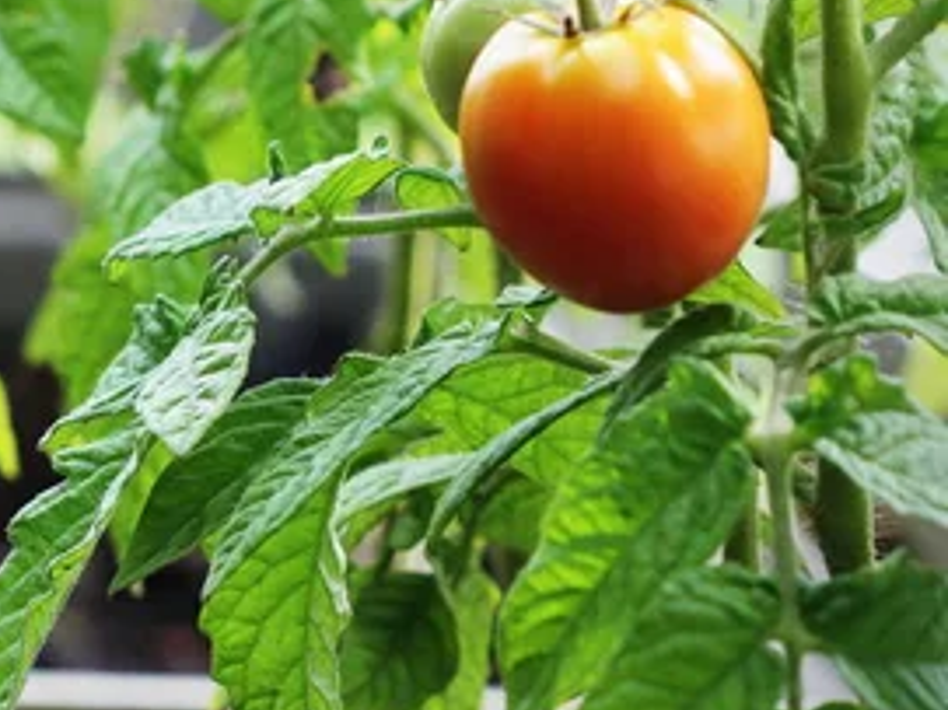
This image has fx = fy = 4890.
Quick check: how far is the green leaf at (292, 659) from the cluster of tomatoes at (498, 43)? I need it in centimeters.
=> 14.3 centimeters
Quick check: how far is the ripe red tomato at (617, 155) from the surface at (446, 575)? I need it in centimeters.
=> 23.8 centimeters
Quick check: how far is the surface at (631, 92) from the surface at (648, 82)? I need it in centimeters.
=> 0.4 centimeters
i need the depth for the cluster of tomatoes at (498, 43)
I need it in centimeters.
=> Roughly 97.6 centimeters.
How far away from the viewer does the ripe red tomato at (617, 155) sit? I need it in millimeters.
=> It's 953 millimeters away.
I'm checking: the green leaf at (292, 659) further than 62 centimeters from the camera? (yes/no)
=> yes
